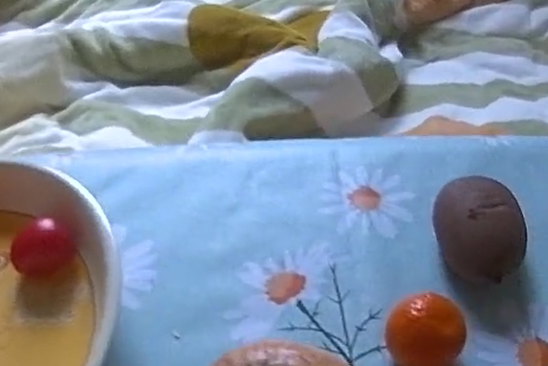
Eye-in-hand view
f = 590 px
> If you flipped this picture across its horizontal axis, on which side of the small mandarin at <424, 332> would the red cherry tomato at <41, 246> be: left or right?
left
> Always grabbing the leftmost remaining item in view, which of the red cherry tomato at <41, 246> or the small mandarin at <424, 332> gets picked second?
the small mandarin
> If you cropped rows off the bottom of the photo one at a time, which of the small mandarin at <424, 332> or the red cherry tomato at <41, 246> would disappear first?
the small mandarin
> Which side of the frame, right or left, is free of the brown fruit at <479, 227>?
left
